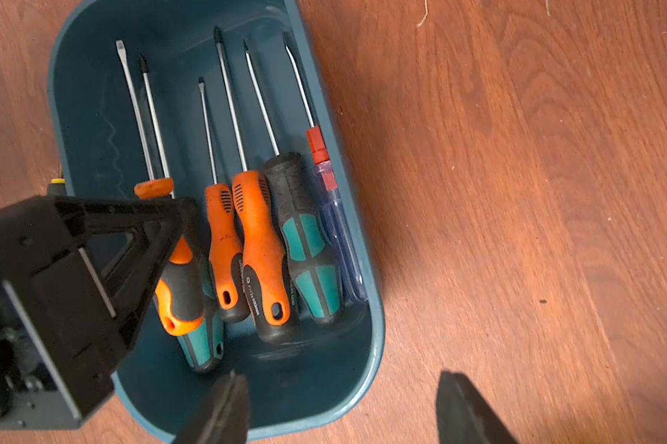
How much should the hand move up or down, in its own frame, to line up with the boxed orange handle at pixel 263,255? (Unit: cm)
6.2 down
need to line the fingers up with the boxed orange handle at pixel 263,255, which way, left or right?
left
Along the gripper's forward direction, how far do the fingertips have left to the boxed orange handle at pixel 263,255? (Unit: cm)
13.4
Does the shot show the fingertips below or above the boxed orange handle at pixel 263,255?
below
